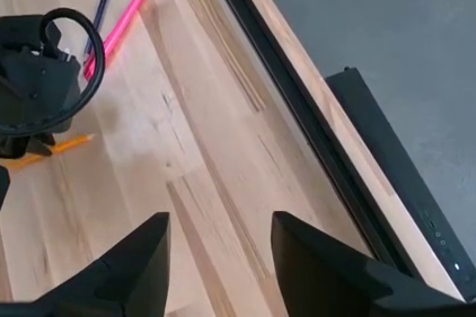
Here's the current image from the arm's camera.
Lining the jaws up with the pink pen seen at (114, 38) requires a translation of 0.10 m to the left and 0.04 m up.
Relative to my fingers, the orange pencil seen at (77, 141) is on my left.
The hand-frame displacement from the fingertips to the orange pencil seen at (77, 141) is 0.13 m to the left, 0.06 m down and 0.28 m forward.
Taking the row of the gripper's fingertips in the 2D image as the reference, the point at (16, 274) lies below it.
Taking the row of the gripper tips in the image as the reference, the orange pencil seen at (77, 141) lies above it.
